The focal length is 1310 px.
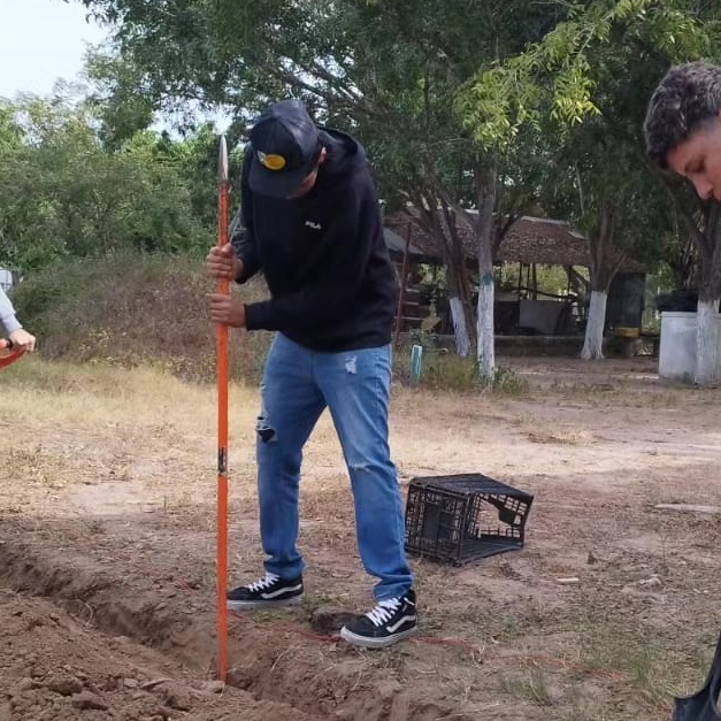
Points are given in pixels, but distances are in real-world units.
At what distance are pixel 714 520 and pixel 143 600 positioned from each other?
3.68 metres

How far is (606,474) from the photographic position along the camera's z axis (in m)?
9.86

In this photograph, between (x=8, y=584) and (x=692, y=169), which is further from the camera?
(x=8, y=584)

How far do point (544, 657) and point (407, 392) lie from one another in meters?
12.6

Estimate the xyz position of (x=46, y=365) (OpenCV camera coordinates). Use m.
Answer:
(-3.94, 0.07, 16.70)

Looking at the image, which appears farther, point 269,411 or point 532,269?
point 532,269

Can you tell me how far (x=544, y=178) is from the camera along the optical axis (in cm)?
2209

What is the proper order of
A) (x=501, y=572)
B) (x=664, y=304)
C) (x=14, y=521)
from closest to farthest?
(x=501, y=572) < (x=14, y=521) < (x=664, y=304)

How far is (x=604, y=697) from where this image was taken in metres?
4.22

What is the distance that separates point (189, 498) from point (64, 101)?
100 ft

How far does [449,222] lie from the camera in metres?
23.4

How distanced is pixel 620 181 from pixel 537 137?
200cm

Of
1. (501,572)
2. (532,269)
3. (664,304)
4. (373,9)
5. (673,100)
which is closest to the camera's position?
(673,100)

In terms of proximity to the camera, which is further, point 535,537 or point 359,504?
point 535,537

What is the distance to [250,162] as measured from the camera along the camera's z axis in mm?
4681

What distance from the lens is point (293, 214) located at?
471 centimetres

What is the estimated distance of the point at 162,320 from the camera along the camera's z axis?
704 inches

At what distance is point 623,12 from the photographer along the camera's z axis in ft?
42.6

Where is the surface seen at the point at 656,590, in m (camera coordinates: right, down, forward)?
(1.32, 1.02, 5.76)

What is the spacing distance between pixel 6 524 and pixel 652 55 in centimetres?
1351

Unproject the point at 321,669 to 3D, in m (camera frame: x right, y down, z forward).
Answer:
(-0.14, 1.09, 4.57)

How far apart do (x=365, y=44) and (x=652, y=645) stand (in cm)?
1447

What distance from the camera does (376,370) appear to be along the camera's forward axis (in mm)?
4793
